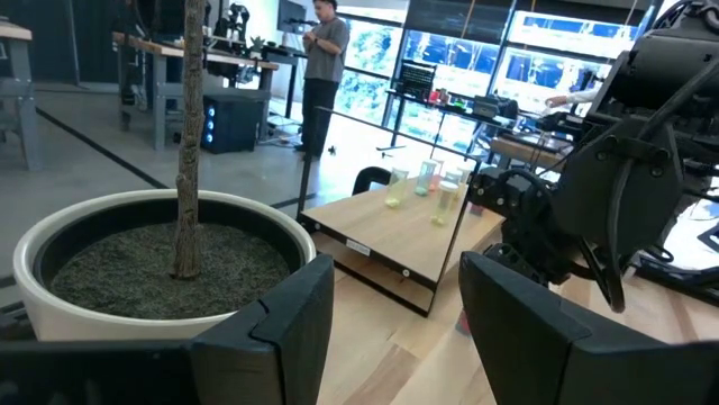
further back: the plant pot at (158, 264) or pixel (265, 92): pixel (265, 92)
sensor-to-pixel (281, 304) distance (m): 0.07
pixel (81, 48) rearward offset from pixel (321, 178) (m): 0.61
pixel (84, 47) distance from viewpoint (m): 3.71
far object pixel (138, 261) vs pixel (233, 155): pixel (233, 155)
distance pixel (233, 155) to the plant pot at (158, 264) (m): 3.24
